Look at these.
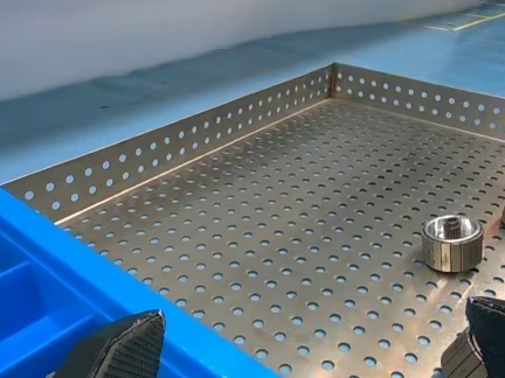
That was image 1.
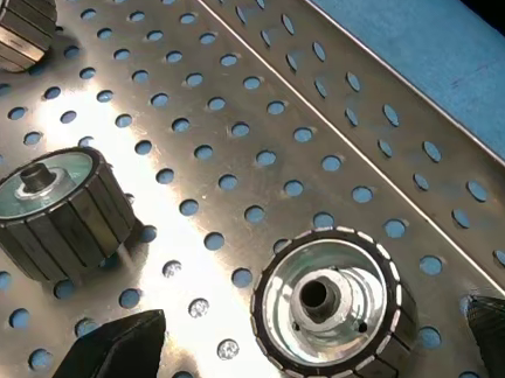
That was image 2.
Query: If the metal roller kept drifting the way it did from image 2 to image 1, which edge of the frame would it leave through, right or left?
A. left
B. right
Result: B
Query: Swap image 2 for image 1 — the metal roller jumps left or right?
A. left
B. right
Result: B
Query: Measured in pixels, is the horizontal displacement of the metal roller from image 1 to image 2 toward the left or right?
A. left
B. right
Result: A
